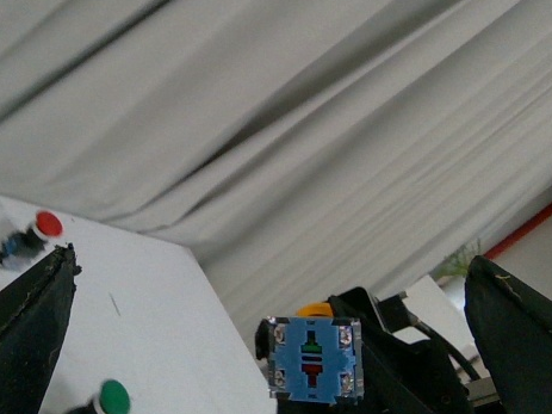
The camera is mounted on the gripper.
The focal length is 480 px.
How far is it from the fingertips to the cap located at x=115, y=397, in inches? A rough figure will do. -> Straight-line range from the fingertips to the cap located at x=115, y=397: 16in.
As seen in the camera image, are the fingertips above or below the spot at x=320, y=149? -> In the camera image, the fingertips are below the spot at x=320, y=149.
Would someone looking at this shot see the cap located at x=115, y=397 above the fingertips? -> No.
